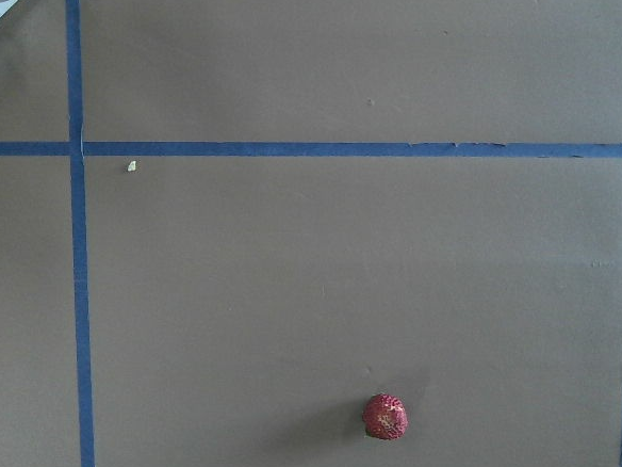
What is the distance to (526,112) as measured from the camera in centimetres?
34.9

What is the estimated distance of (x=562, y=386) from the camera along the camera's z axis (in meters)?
0.357

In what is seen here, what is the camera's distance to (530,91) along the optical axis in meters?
0.348

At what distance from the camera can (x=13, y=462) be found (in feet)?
1.177

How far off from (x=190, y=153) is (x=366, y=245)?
0.460 ft

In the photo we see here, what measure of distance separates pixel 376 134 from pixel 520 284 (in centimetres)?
14.9

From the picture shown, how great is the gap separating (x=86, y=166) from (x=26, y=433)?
0.649ft

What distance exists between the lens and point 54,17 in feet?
1.129

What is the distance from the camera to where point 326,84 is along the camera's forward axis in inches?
13.67

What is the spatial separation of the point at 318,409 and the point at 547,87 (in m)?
0.281

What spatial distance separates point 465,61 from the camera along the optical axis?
34.7 centimetres

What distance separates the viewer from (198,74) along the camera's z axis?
34.7 centimetres

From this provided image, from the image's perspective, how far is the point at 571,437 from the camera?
35.8 centimetres

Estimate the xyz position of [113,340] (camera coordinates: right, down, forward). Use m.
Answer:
(-0.141, 0.077, 0.355)

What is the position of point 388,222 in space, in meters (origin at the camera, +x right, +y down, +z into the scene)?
(0.055, -0.008, 0.352)

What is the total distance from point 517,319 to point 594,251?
0.074 meters

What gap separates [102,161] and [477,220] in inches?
10.51

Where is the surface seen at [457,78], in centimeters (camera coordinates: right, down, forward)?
(10.2, -10.8, 34.7)
